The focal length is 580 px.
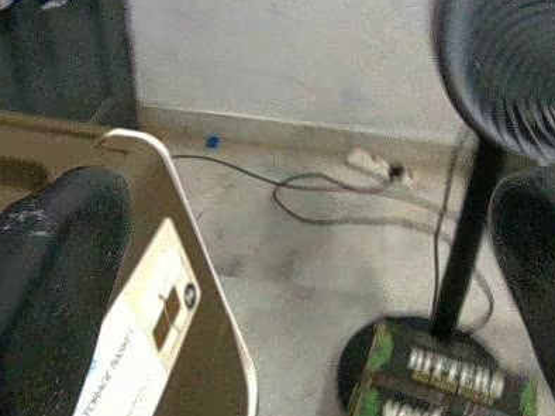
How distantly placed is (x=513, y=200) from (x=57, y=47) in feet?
3.449

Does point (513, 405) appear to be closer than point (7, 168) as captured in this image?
No

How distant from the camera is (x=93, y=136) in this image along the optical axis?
10.38 inches

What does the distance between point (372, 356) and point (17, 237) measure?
799mm

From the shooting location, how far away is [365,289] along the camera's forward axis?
1.105 metres

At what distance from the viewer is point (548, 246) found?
0.280 ft

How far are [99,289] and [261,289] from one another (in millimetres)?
1010

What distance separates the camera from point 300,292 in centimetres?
108.9

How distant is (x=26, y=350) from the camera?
64 millimetres

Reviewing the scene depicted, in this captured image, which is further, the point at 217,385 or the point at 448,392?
the point at 448,392

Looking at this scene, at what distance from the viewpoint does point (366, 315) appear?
3.481 ft

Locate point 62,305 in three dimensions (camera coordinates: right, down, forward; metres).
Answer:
(-0.027, 0.012, 0.073)

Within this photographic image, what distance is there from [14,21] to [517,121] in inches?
29.69

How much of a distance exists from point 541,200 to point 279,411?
889 mm

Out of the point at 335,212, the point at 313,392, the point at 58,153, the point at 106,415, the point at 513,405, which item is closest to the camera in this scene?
the point at 106,415

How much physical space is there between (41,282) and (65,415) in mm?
22

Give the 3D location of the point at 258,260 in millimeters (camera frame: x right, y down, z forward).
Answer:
(-37, 101, 1144)

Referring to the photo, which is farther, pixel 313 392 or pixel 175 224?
pixel 313 392

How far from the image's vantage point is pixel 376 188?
1.332m

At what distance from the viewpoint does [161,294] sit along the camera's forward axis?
0.826 ft

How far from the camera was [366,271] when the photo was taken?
1.140 m

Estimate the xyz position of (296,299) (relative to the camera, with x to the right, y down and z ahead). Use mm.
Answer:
(35, 167, 1076)

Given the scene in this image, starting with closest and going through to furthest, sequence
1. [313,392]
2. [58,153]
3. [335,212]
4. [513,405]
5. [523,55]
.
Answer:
[58,153]
[523,55]
[513,405]
[313,392]
[335,212]
